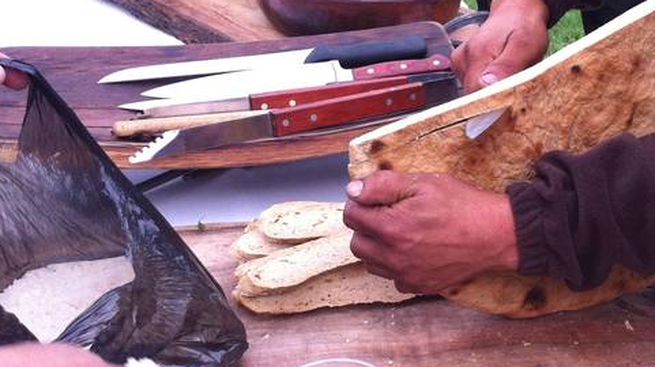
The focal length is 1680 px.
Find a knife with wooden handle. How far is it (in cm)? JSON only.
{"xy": [277, 82], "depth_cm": 176.4}
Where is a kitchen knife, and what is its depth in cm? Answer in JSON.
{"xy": [278, 59], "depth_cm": 183.8}
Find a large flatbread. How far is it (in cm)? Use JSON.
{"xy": [575, 118], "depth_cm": 153.3}
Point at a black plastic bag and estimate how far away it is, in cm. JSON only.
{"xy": [85, 227], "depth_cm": 148.1}
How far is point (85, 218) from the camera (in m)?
1.478
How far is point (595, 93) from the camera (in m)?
1.531
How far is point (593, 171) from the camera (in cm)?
144.9
